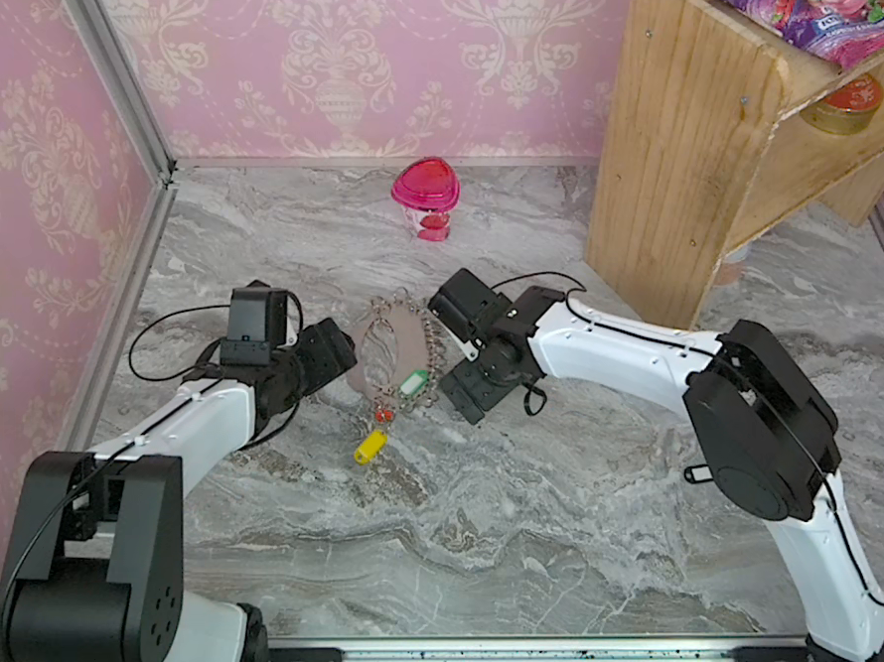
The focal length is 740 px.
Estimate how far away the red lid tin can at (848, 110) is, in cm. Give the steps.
Actual size ≈ 10.1 cm
Edge pixels: (814, 130), (883, 91)
Apparent size = sqrt((883 - 814)^2 + (130 - 91)^2) = 79 px
Distance from the camera = focal length * actual size / apparent size = 740 * 10.1 / 79 = 94.6 cm
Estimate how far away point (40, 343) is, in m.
0.941
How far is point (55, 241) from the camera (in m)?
0.974
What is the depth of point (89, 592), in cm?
44.2
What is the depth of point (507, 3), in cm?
104.4
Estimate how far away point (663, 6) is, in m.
0.731
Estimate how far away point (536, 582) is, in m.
0.817
